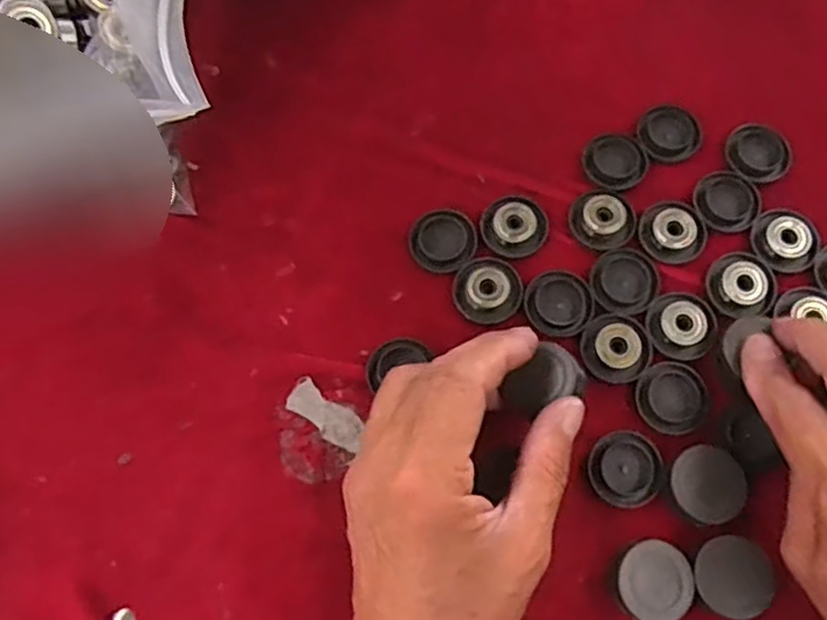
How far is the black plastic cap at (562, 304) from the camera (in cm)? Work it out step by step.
Edge pixels: (524, 304), (593, 304)
True size ≈ 3.3 cm
Apparent size = 593 − 524 = 69 px
Focal length ≈ 740 px
Distance from the camera = focal length × true size ÷ apparent size = 740 × 3.3 ÷ 69 = 35.4 cm
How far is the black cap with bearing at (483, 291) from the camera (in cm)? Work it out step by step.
Edge pixels: (452, 291), (523, 291)
True size ≈ 3.5 cm
Apparent size = 523 − 452 = 71 px
Distance from the camera = focal length × true size ÷ apparent size = 740 × 3.5 ÷ 71 = 36.5 cm
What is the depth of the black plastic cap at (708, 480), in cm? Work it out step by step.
Edge pixels: (707, 444), (707, 525)
True size ≈ 3.6 cm
Apparent size = 525 − 444 = 81 px
Distance from the camera = focal length × true size ÷ apparent size = 740 × 3.6 ÷ 81 = 32.9 cm
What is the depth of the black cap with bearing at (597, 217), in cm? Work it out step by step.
Edge pixels: (568, 220), (635, 220)
True size ≈ 3.3 cm
Apparent size = 635 − 568 = 67 px
Distance from the camera = focal length × true size ÷ apparent size = 740 × 3.3 ÷ 67 = 36.4 cm
